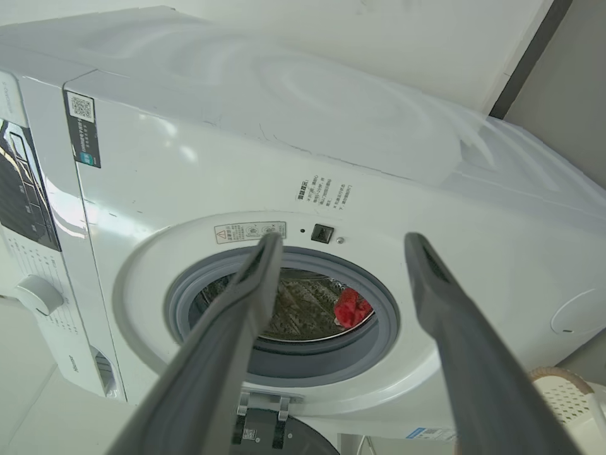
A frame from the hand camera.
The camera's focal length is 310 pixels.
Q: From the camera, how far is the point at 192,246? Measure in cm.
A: 38.3 centimetres.
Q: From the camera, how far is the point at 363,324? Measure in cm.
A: 58.3 centimetres.
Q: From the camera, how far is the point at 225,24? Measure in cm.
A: 72.7 centimetres.
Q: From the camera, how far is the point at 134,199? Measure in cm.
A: 32.8 centimetres.
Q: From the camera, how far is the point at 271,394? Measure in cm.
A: 59.7 centimetres.
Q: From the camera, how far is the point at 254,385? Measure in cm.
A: 59.2 centimetres.
